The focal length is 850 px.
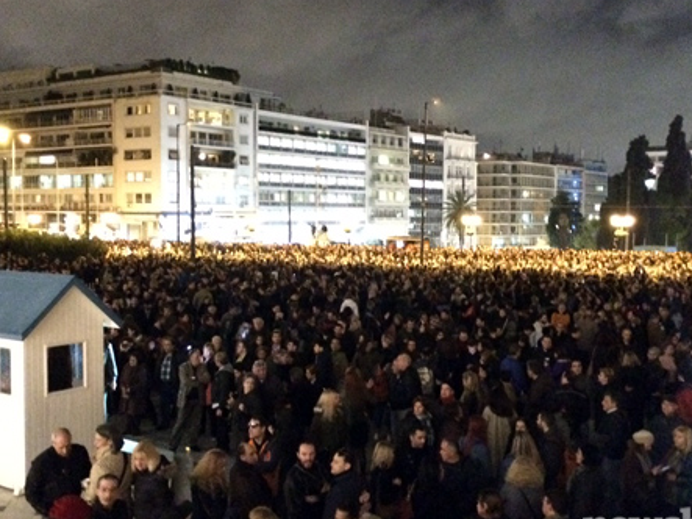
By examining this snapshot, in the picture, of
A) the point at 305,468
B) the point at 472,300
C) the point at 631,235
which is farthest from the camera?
the point at 631,235

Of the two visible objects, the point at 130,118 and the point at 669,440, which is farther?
the point at 130,118

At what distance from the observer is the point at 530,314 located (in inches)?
622

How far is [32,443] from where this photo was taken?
8842mm

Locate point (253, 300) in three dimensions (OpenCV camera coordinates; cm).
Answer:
(-184, 83, 1707)

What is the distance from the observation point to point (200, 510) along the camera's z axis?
244 inches

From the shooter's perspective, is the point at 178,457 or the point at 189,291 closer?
the point at 178,457

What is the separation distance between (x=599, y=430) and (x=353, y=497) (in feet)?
9.91

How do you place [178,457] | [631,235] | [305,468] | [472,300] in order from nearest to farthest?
[305,468], [178,457], [472,300], [631,235]

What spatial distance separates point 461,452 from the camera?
6.78m

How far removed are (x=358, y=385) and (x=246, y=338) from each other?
10.1ft

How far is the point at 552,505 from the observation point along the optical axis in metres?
5.14

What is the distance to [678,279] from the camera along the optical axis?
75.7 ft

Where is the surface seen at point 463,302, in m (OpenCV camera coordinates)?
(2.29, 0.84, 16.76)

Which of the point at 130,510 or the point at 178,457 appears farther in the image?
the point at 178,457

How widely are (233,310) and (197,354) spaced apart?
14.4ft

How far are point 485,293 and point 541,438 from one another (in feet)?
35.0

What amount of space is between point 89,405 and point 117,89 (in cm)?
7236

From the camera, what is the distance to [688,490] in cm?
643

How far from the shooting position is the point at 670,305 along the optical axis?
637 inches

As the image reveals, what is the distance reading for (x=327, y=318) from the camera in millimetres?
14046

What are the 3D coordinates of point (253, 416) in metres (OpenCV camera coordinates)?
(-0.90, 1.53, 8.33)

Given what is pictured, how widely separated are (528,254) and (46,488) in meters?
31.3
